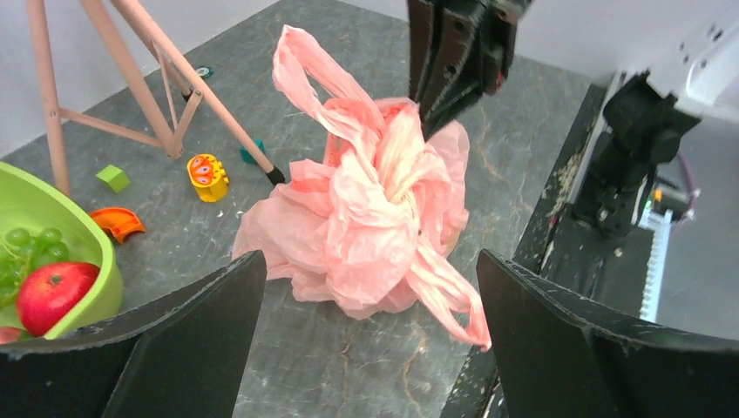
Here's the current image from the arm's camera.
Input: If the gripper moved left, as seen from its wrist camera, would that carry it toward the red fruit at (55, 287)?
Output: yes
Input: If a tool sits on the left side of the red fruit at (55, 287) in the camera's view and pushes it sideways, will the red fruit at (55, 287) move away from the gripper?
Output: no
